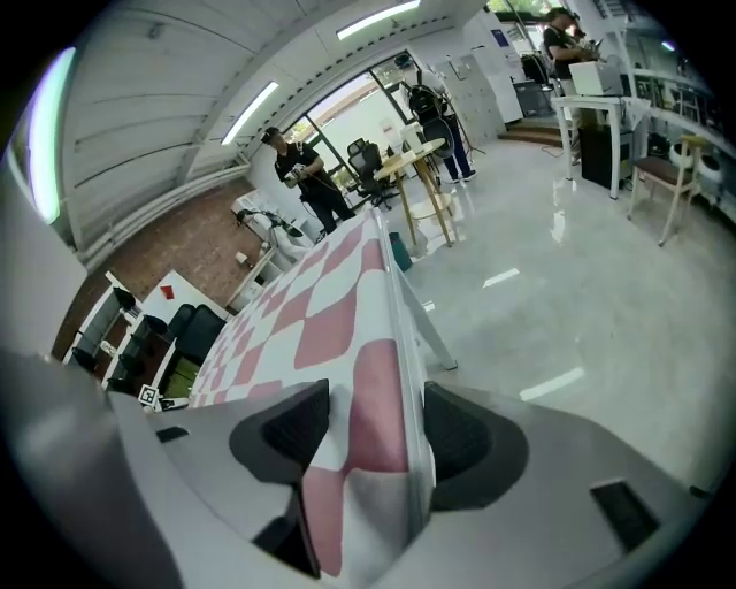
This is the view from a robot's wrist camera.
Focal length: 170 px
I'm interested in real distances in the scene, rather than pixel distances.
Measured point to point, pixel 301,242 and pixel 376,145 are 246 cm apart.
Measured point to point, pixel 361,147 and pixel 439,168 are 177 cm apart.
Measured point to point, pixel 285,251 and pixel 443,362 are 323 cm apart.
